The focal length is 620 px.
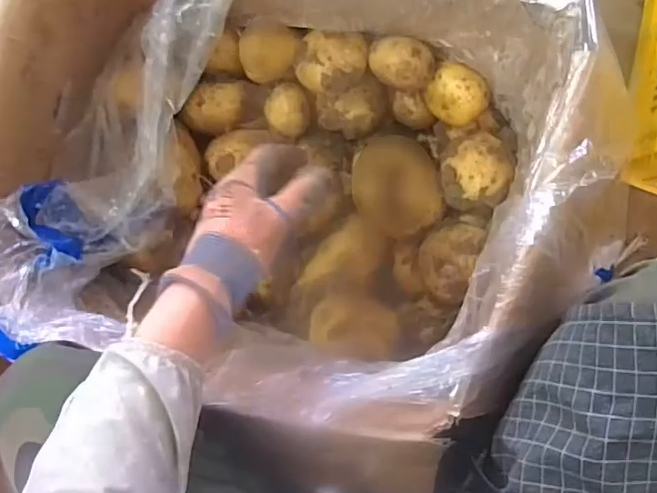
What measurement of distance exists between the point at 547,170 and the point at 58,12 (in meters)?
0.459

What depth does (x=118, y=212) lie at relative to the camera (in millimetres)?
567

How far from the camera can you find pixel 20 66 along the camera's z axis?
496 mm

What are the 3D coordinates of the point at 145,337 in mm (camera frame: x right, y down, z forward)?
(-112, 55, 362)

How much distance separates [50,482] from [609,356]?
1.123ft

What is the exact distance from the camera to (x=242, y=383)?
0.461 m

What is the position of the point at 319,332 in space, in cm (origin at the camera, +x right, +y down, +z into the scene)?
(-0.8, 8.0, 57.4)

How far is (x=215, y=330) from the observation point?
38.0 cm

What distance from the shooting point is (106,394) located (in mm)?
347

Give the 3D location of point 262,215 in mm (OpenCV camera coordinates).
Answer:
(-42, -20, 393)

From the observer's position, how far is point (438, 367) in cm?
42.5

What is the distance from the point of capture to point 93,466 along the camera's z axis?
32.0cm

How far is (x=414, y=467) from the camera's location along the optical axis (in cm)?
48.2

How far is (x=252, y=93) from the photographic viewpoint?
0.664 m
